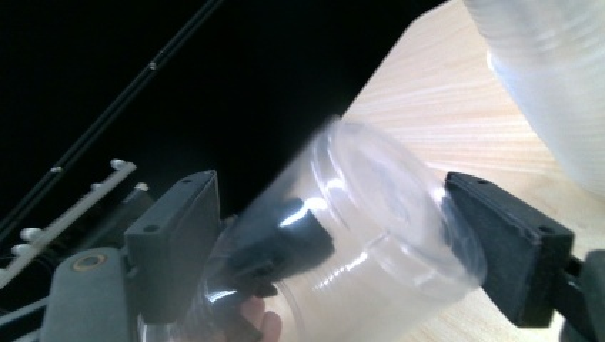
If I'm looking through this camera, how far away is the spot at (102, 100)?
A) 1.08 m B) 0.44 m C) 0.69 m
A)
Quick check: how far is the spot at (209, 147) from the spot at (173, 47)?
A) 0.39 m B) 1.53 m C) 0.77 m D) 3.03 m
A)
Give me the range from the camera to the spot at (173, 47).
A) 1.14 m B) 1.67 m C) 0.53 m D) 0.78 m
A)
